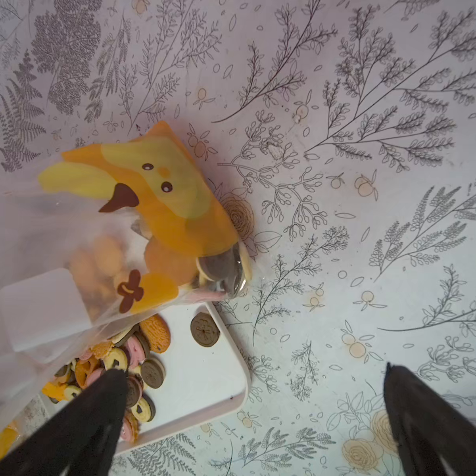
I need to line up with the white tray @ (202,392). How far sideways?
It comes to 5.7 cm to the left.
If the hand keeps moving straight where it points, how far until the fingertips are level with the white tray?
Close to 11.9 cm.
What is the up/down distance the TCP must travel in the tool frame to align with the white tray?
Approximately 17.8 cm down.
